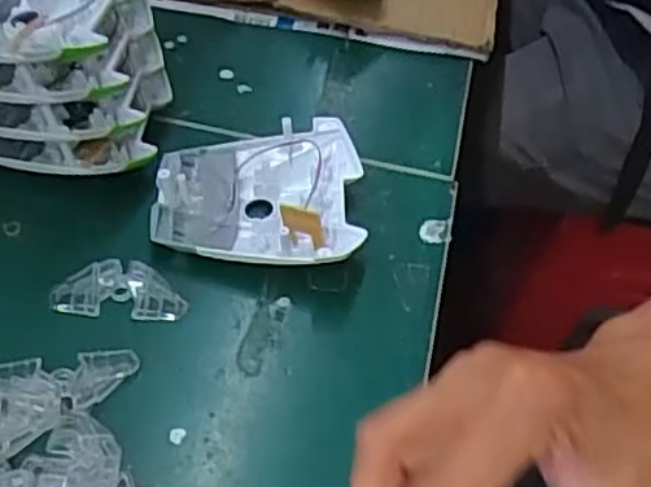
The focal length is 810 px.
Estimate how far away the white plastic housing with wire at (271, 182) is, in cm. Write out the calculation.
Edges: (149, 232), (368, 232)
Real span ≈ 11.7 cm
Span in the image = 368 - 149 = 219 px
Depth = focal length * real span / span in the image = 810 * 11.7 / 219 = 43.3 cm
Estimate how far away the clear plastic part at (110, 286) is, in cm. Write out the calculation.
Edges: (49, 295), (188, 306)
Real span ≈ 7.0 cm
Span in the image = sqrt((188 - 49)^2 + (306 - 295)^2) = 139 px
Depth = focal length * real span / span in the image = 810 * 7.0 / 139 = 40.8 cm
